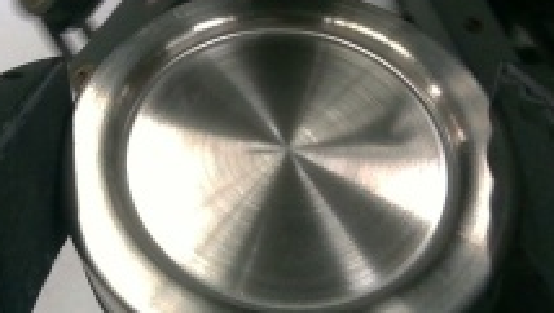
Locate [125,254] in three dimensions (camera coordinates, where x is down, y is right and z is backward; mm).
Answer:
(15, -24, -86)

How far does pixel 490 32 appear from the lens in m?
0.14

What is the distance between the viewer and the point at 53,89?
0.308ft

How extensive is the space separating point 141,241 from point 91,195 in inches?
0.46

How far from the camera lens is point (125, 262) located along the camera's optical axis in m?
0.09

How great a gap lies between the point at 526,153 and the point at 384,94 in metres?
0.03

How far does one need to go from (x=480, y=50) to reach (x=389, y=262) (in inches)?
2.72

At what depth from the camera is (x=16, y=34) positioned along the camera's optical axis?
0.30 meters

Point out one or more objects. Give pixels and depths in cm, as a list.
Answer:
- steel lid (286, 187): 9.4 cm

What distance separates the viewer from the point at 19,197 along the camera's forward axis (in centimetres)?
8.1

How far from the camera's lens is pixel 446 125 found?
10.1 centimetres

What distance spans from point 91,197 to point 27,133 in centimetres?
1.5

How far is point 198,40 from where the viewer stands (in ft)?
0.35

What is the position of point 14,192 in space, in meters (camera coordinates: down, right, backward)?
(0.005, -0.038, -0.079)

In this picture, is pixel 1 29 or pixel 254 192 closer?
pixel 254 192

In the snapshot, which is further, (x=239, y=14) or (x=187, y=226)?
(x=239, y=14)

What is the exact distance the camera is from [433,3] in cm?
13.9

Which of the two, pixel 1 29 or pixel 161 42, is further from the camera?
pixel 1 29
